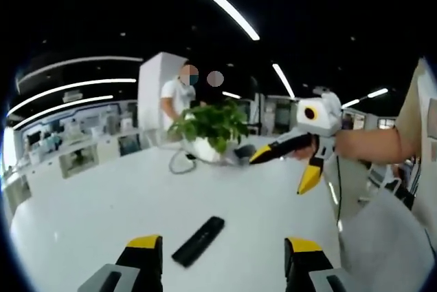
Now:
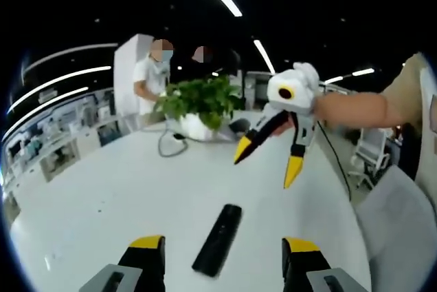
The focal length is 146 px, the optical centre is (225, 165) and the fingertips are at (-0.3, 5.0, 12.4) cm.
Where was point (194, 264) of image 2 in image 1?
[175, 254]
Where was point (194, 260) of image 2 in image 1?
[176, 251]
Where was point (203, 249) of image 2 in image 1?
[187, 244]
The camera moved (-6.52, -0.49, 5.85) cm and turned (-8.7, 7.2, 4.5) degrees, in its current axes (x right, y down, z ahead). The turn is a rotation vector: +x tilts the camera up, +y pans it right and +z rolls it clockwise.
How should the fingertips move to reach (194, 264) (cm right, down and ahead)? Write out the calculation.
Same point in image 1: (175, 254)
Lens distortion: too large to triangulate
Depth by eye ≈ 17.6 cm
Right of the camera ≈ -4.5 cm
Down from the camera ≈ 14.5 cm
From the fingertips = (right, down, depth) - fingertips = (-4.5, 14.5, 17.6) - (-0.3, 5.0, 12.4) = (-4.2, 9.5, 5.2) cm
Between the fingers? no
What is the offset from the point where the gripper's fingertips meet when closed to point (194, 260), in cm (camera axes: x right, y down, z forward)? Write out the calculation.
Same point in image 1: (176, 251)
Lens distortion: too large to triangulate
Depth by eye ≈ 18.3 cm
Right of the camera ≈ -4.6 cm
Down from the camera ≈ 14.4 cm
From the fingertips = (right, down, depth) - fingertips = (-4.6, 14.4, 18.3) - (-0.3, 5.0, 12.4) = (-4.3, 9.4, 5.9) cm
Between the fingers? no
